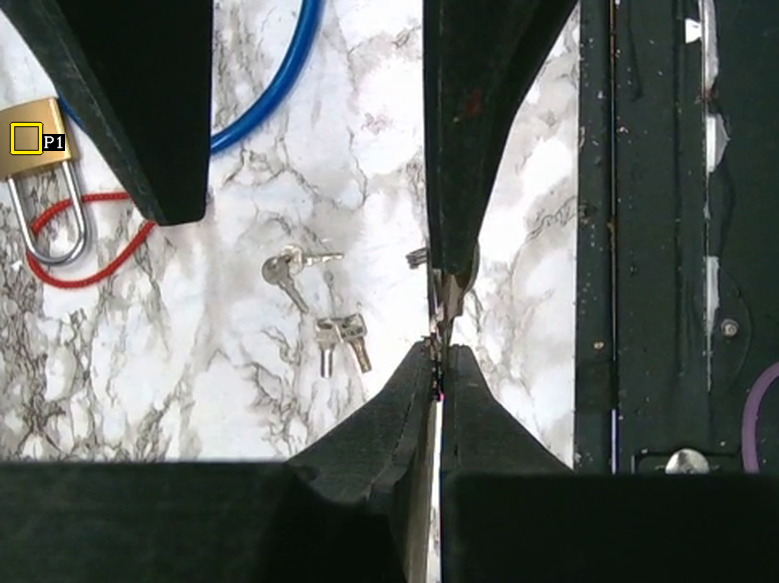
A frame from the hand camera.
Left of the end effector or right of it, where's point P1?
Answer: left
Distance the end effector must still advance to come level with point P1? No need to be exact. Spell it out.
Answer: twenty-seven centimetres
